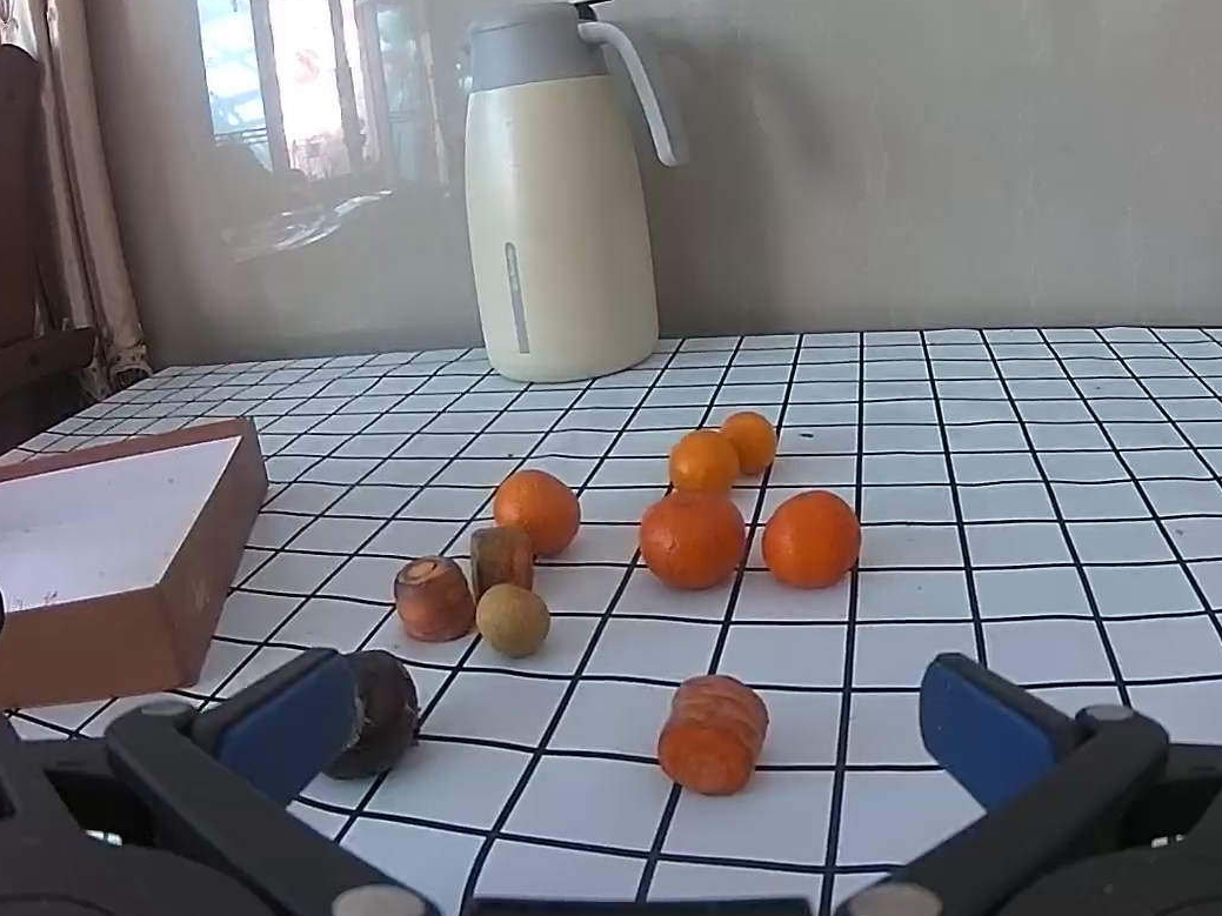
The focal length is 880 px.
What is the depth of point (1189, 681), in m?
0.250
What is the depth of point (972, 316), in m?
0.678
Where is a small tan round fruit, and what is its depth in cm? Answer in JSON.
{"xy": [514, 621], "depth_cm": 31.5}
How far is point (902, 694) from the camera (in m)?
0.275
